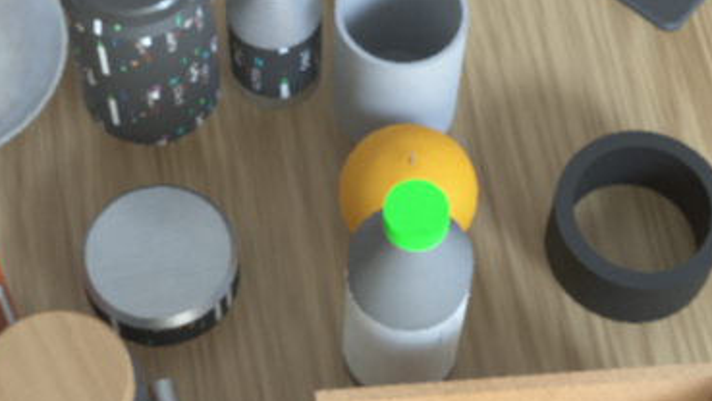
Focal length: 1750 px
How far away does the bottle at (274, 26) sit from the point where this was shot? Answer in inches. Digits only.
37.0
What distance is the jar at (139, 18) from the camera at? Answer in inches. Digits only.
34.8
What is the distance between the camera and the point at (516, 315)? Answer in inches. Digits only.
38.0
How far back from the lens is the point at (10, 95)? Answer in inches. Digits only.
39.8
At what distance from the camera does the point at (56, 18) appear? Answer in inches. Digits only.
39.3
